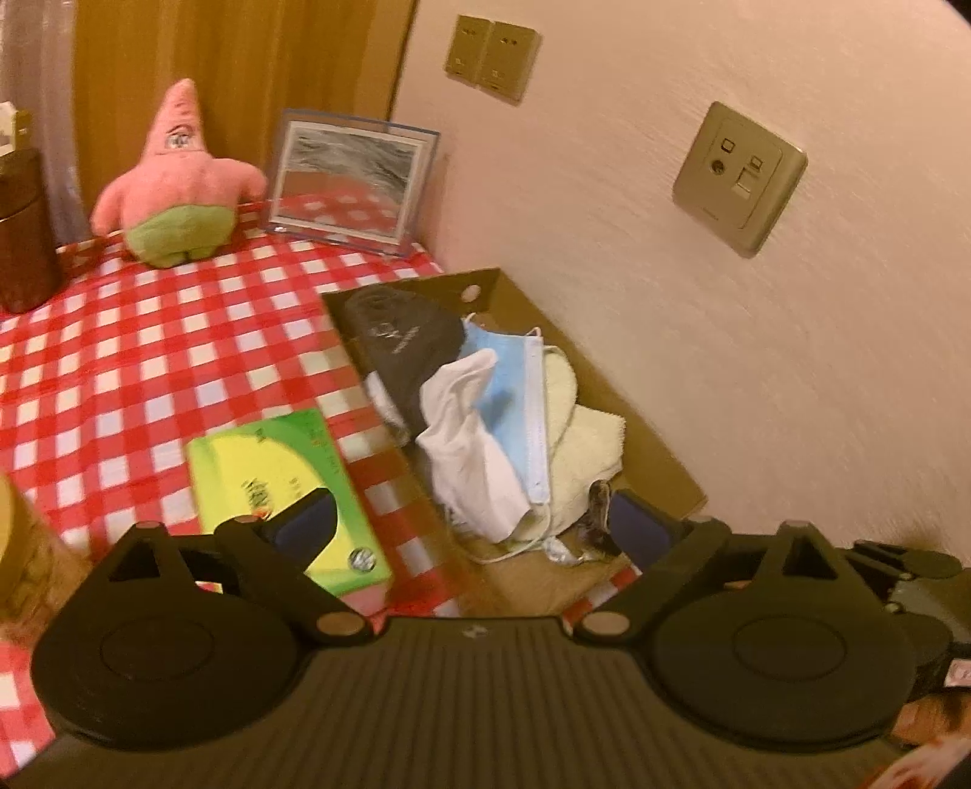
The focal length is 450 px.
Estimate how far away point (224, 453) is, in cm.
25.0
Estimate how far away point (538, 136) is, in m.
0.41
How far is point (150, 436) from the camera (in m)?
0.32
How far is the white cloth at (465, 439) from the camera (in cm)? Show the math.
Actual size ≈ 12.6 cm
Edges: (449, 364), (487, 539)
Size in the image = √((487 − 449)² + (539 − 364)²) = 179 px
Depth = focal length × actual size / size in the image = 450 × 12.6 / 179 = 31.7 cm
